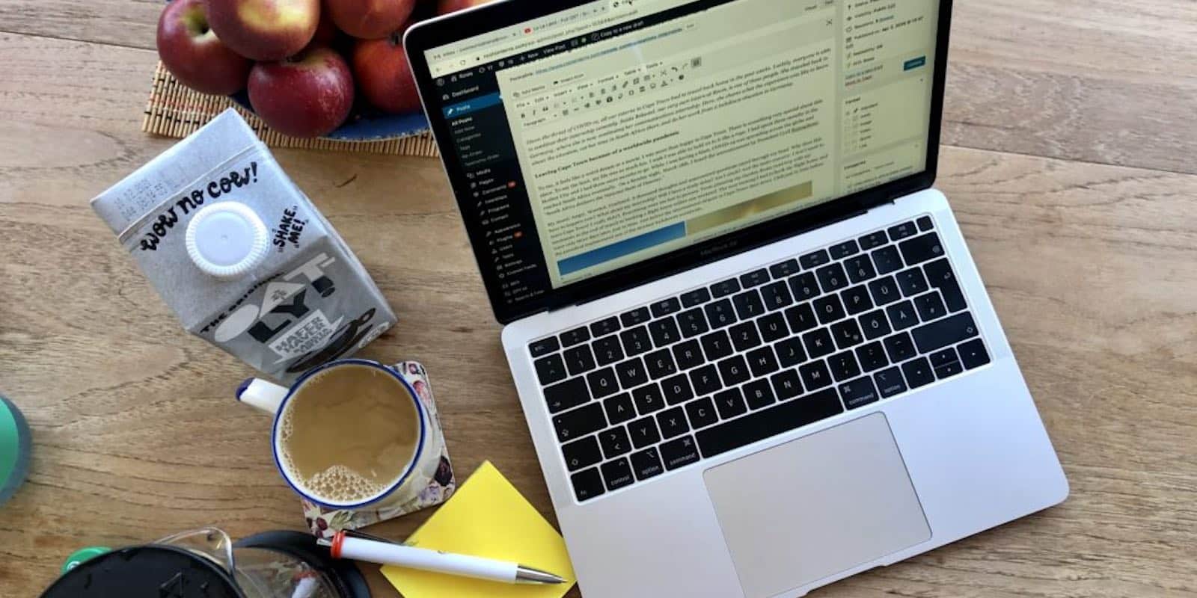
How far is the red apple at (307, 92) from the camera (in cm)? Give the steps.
Endpoints: (247, 92), (354, 92)
Actual size: about 7.6 cm
Size in pixels = 354 - 247 = 107 px
Focal length: about 940 px
Distance from the camera = focal length * actual size / size in pixels = 940 * 7.6 / 107 = 66.8 cm
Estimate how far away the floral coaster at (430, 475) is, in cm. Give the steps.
Endpoints: (301, 505), (452, 463)
Actual size: about 11.6 cm
Size in pixels = sqrt((452 - 301)^2 + (505 - 463)^2) = 157 px
Distance from the camera = focal length * actual size / size in pixels = 940 * 11.6 / 157 = 69.5 cm
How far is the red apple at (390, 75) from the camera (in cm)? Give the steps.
Endpoints: (374, 40), (394, 113)
Actual size: about 5.6 cm
Size in pixels = sqrt((394 - 374)^2 + (113 - 40)^2) = 76 px
Distance from the camera = focal length * actual size / size in pixels = 940 * 5.6 / 76 = 69.3 cm
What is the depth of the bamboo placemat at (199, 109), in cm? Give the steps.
Endpoints: (152, 84), (438, 156)
Actual size: about 24.0 cm
Size in pixels = sqrt((438 - 152)^2 + (156 - 84)^2) = 295 px
Distance from the camera = focal length * actual size / size in pixels = 940 * 24.0 / 295 = 76.5 cm
